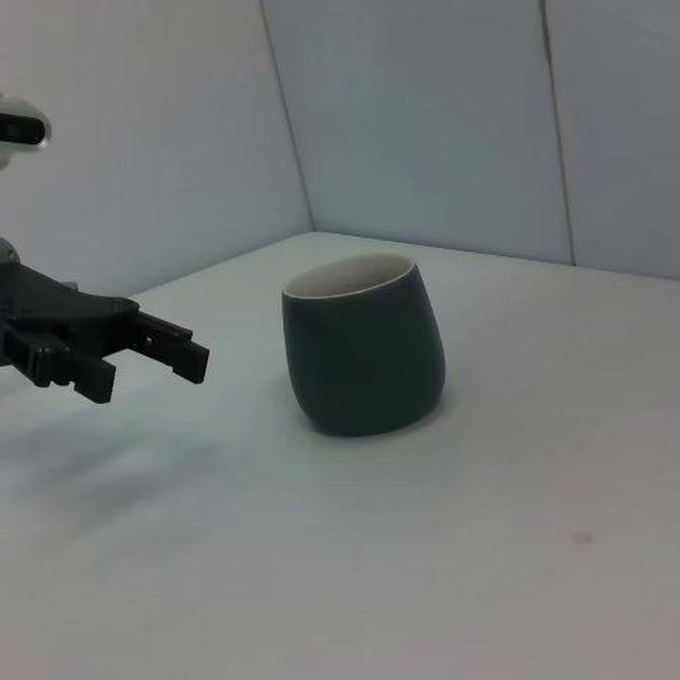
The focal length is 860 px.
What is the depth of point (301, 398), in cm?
52.2
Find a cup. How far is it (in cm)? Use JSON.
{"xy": [361, 333], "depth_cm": 47.7}
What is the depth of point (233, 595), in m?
0.388
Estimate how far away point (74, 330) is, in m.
0.451
